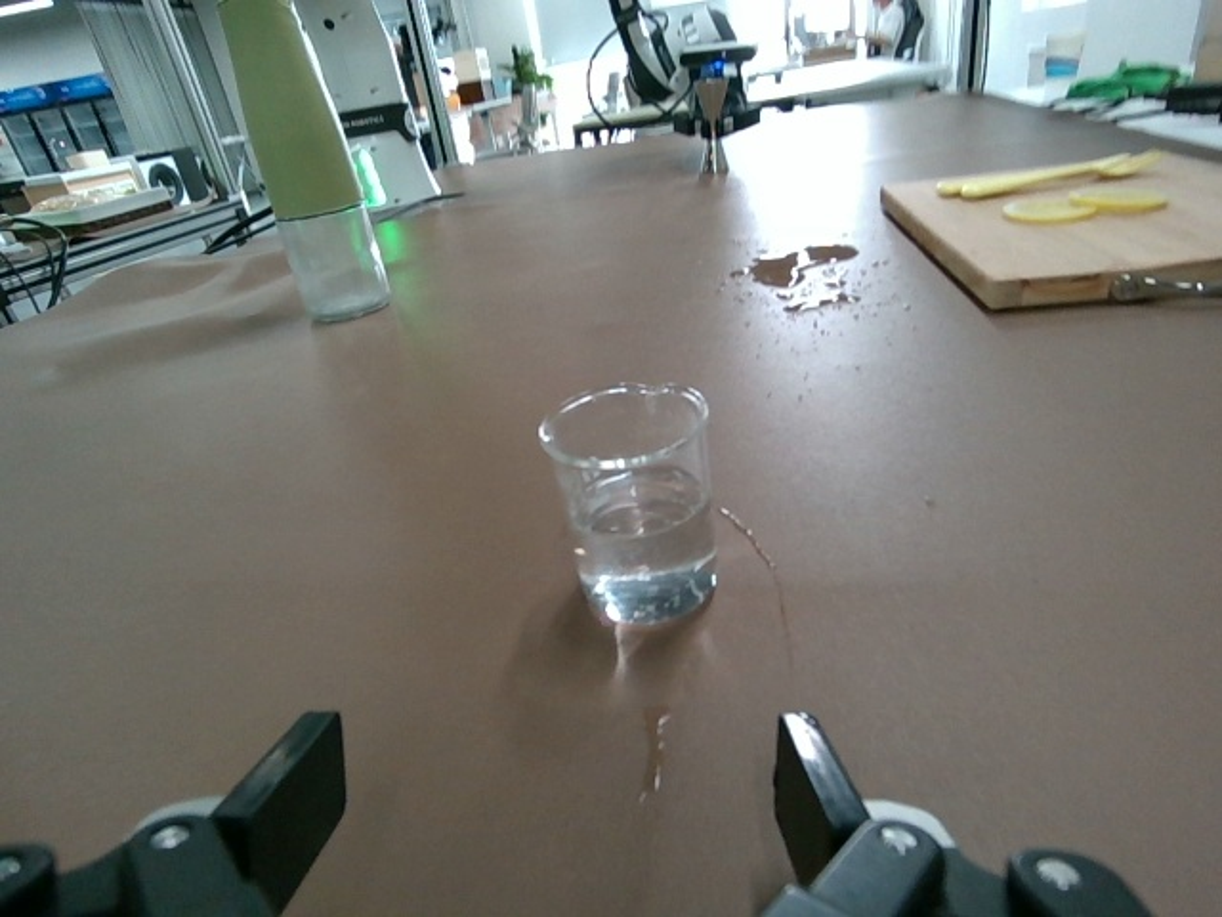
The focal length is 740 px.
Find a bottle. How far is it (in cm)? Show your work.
Location: (316, 195)
Edge pixels: (260, 167), (344, 141)
Size in pixels = √((344 - 260)² + (167 - 141)²) = 88 px
Real size ≈ 6.6 cm
Distance from the camera = focal length × real size / size in pixels = 740 × 6.6 / 88 = 55.5 cm
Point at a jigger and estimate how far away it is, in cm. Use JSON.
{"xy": [711, 90], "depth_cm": 98.2}
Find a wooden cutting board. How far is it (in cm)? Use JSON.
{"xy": [1012, 266], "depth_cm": 41.8}
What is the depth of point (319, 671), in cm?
22.7
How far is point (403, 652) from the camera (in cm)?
22.9
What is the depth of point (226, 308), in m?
0.70
